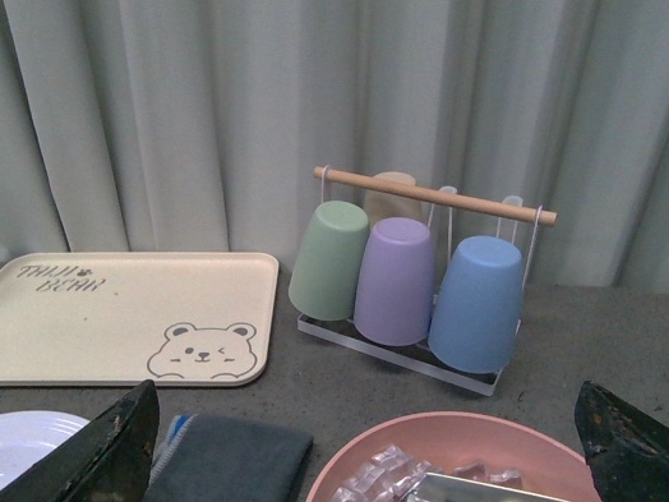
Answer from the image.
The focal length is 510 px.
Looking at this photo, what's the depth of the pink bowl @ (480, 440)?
13.6 in, roughly.
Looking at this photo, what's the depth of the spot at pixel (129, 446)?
3.3 in, roughly.
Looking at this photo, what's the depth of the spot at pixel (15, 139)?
24.8 in, roughly.
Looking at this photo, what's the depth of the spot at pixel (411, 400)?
19.4 in, roughly.
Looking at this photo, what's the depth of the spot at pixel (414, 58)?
23.3 in, roughly.
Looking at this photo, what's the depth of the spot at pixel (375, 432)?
12.9 in, roughly.
